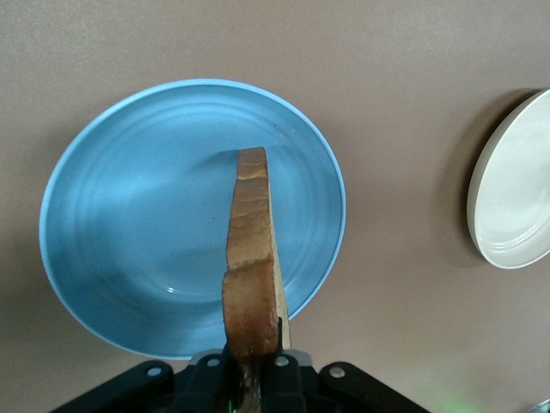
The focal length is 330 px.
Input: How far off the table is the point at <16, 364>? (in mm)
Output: It's 0 mm up.
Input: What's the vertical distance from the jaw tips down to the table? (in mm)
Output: I'd estimate 107 mm.
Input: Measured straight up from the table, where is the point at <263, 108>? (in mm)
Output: Its height is 15 mm.
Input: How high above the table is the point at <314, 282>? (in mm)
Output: Its height is 24 mm.
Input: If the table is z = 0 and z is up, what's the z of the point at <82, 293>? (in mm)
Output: It's 22 mm up.
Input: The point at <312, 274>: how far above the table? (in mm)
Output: Its height is 21 mm.
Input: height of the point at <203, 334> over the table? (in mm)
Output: It's 18 mm up.
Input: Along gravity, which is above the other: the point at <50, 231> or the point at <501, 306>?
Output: The point at <50, 231> is higher.
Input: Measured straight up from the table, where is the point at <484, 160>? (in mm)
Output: It's 15 mm up.
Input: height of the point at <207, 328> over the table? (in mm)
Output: It's 16 mm up.
